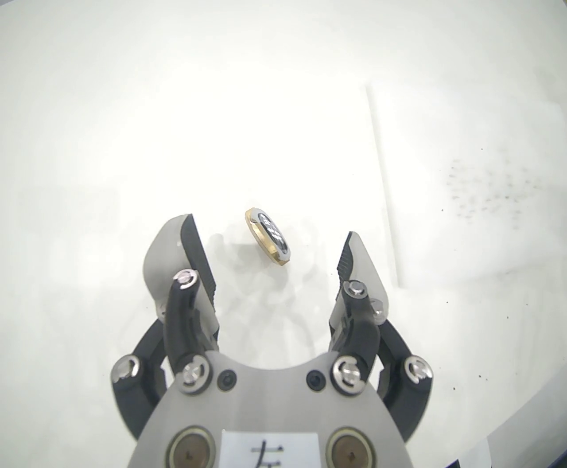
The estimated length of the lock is 4.5 cm.
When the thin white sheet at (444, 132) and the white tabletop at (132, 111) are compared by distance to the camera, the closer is the white tabletop.
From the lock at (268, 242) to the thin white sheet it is 21.4 cm.
